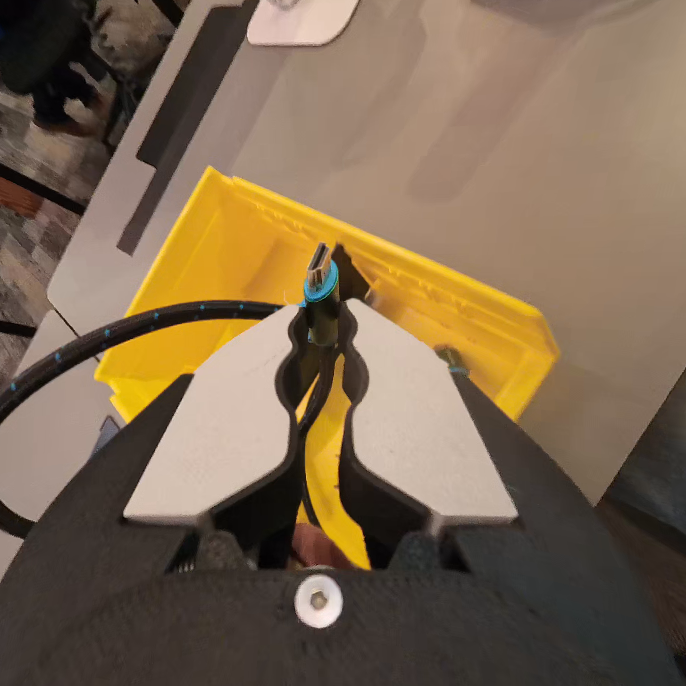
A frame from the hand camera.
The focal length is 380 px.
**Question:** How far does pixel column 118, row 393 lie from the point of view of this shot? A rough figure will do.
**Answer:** 32 cm

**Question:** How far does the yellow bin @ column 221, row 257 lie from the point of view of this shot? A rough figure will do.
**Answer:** 36 cm

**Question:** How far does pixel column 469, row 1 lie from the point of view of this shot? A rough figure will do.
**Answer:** 35 cm

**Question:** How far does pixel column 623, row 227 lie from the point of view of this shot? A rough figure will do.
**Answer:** 27 cm

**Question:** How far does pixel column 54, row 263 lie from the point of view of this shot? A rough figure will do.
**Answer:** 203 cm

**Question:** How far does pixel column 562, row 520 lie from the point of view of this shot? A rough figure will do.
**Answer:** 6 cm

